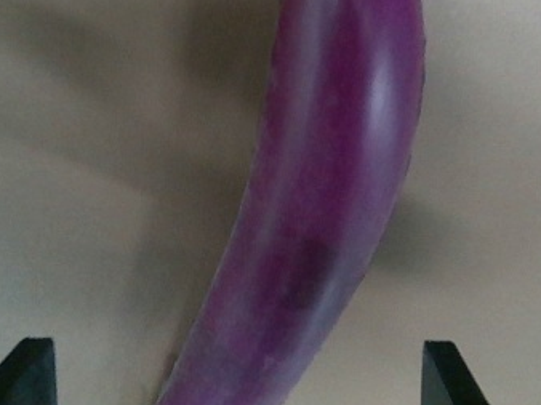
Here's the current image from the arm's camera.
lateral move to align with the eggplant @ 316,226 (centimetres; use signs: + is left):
-2
